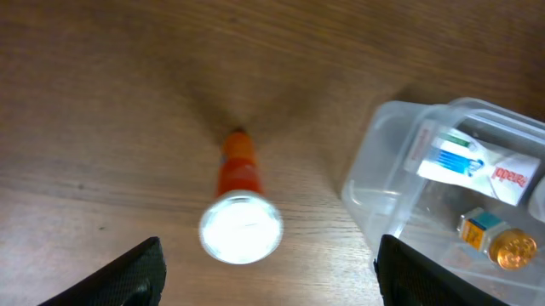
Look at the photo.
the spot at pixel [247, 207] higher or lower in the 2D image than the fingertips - higher
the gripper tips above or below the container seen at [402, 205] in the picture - below
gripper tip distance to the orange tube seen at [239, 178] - 2.2 inches
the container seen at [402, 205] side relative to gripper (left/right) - right
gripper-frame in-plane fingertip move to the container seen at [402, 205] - right by 3.3 inches, down by 1.4 inches
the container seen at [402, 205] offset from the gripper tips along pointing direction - 2.9 inches
